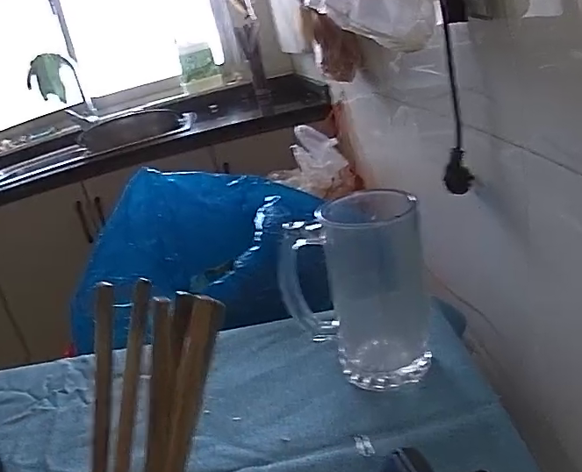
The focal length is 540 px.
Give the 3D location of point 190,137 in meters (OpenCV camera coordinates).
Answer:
(-0.263, -0.270, 1.424)

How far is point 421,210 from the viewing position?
880 millimetres

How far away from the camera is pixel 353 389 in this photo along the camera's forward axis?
44.8 cm

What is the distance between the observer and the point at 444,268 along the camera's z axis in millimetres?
826

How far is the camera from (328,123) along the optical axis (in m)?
1.411

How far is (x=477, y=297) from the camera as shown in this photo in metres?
0.707

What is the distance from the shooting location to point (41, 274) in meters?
1.476

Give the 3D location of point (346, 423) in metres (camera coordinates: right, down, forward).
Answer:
(0.047, 0.145, 0.406)

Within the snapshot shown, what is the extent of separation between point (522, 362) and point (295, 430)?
0.325m

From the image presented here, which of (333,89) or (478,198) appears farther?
(333,89)

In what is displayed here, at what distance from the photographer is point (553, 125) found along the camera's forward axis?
43.5cm

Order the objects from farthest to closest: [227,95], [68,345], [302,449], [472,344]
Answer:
[227,95] → [68,345] → [472,344] → [302,449]

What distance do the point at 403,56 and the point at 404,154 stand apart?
19.1 cm

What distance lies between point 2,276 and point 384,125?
1194mm

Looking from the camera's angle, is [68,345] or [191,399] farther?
[68,345]

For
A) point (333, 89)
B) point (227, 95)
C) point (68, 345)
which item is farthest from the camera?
point (227, 95)

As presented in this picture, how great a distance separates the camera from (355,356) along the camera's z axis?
0.449m

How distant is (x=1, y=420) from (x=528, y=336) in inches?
22.75

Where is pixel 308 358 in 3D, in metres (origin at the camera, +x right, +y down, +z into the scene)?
(0.018, 0.115, 0.501)

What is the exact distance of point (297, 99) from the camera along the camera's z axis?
157.0 cm

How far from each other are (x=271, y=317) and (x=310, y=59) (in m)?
1.123

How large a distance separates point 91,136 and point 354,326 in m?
1.355

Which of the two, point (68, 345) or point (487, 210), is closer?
point (487, 210)
